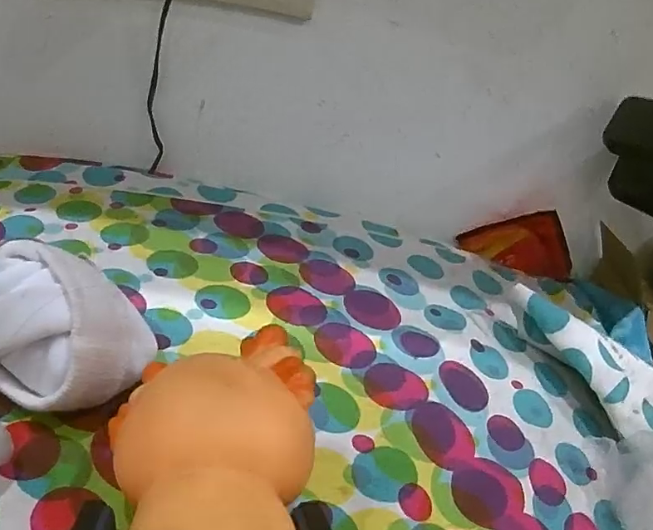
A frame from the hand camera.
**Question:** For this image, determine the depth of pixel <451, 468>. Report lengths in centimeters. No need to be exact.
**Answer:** Approx. 18 centimeters

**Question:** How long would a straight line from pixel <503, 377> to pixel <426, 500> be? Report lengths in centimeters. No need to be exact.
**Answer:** Approx. 10 centimeters

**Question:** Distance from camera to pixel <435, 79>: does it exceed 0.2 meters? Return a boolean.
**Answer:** True

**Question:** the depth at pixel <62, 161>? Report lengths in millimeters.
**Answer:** Approx. 293 millimeters

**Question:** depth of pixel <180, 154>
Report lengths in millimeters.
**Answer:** Approx. 310 millimeters

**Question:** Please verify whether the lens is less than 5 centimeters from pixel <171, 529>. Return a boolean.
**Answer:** False

